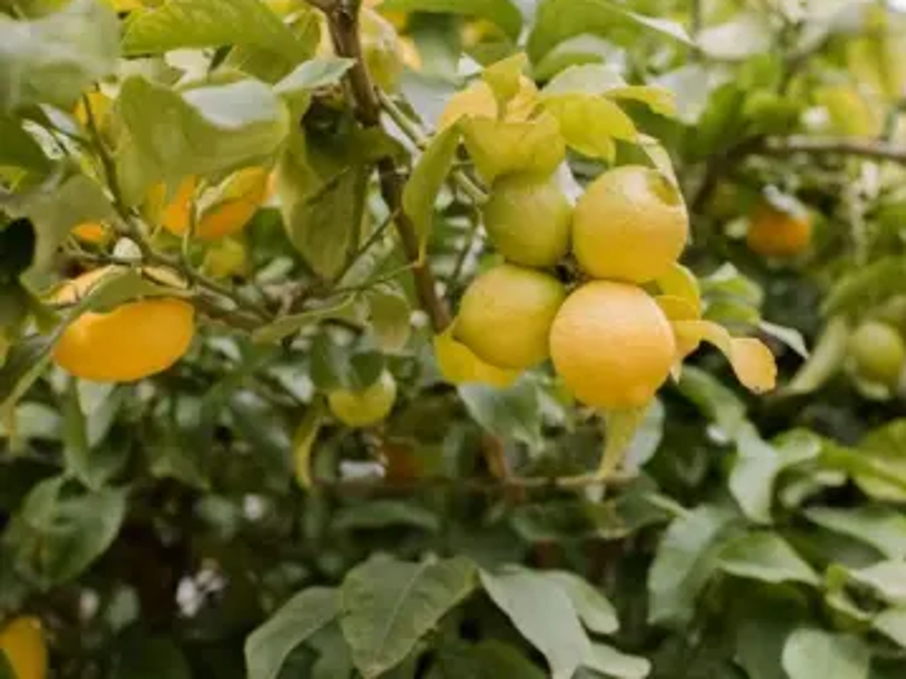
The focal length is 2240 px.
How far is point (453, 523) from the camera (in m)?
1.649
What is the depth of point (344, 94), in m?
1.219
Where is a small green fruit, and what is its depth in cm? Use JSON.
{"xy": [511, 316], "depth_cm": 111.3}
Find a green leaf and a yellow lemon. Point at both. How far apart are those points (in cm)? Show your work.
Green leaf: pixel (210, 26), depth ≈ 113.7 cm
Yellow lemon: pixel (122, 334), depth ≈ 119.3 cm
Difference in the image plane ≈ 16.6 cm
Depth difference = 119.3 - 113.7 = 5.6 cm
Straight-line distance = √(difference in the image plane² + depth difference²) = √(16.6² + 5.6²) = 17.5 cm
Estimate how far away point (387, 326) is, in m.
1.269
